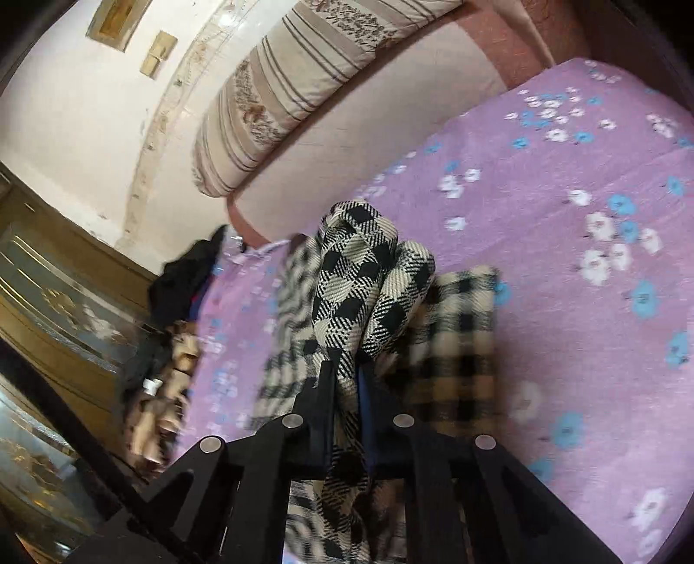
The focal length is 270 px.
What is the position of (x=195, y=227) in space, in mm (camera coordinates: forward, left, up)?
(1021, 645, 315)

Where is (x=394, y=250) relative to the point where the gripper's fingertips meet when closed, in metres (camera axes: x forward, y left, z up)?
(0.002, -0.025, 0.060)

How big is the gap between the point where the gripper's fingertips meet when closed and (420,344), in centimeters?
7.2

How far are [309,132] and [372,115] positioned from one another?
12.3 cm

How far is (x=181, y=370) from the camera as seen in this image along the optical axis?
0.618m

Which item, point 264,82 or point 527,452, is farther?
point 264,82

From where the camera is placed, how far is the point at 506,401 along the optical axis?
0.136 m

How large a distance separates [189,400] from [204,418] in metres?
0.160

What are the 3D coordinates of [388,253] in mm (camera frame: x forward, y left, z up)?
(129, -22, 22)

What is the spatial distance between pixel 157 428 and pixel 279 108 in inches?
30.93

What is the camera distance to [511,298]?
0.167m

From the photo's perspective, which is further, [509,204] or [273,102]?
[273,102]

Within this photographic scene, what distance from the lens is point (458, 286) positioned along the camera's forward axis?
184 mm

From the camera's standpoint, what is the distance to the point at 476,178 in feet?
0.797

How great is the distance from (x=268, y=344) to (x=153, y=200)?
990mm

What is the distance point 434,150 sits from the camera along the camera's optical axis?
33.4 cm

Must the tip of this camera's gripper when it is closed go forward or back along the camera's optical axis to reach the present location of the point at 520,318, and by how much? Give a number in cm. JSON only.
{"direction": "forward", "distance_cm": 2.5}

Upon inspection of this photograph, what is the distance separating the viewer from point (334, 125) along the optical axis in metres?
0.404

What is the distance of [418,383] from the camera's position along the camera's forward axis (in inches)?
6.55

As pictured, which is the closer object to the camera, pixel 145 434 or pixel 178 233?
pixel 145 434

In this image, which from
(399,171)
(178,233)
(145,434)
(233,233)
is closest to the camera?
(399,171)

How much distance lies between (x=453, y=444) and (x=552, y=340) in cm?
12.0

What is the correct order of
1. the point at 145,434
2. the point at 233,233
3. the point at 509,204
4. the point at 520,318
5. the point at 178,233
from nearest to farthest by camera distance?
the point at 520,318
the point at 509,204
the point at 145,434
the point at 233,233
the point at 178,233

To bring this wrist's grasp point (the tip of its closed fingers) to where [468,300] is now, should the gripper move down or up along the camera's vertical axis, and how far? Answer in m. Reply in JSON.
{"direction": "up", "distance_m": 0.036}

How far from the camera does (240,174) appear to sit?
0.508m

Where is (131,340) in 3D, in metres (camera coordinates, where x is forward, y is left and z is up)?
(1.018, 1.056, -0.209)

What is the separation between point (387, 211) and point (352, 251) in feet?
0.791
